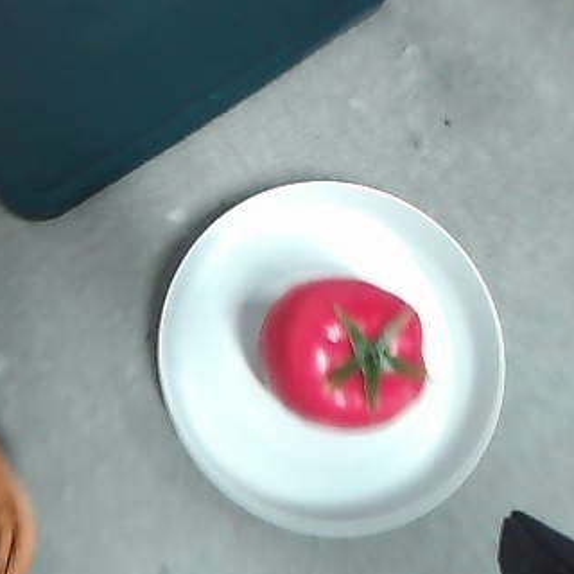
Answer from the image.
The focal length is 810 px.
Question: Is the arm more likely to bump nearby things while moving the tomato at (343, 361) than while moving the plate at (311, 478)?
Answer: No.

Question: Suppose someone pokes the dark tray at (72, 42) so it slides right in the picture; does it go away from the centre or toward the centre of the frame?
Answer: Toward the centre.

